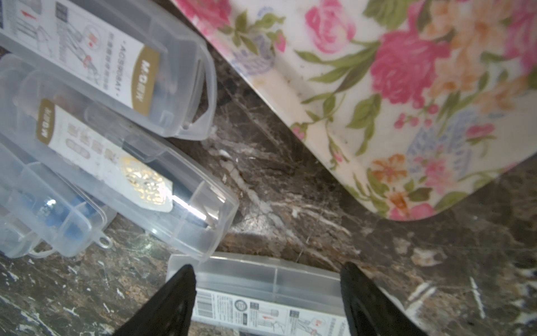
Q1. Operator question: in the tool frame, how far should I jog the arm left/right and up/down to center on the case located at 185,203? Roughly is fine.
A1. 4 centimeters left, 3 centimeters up

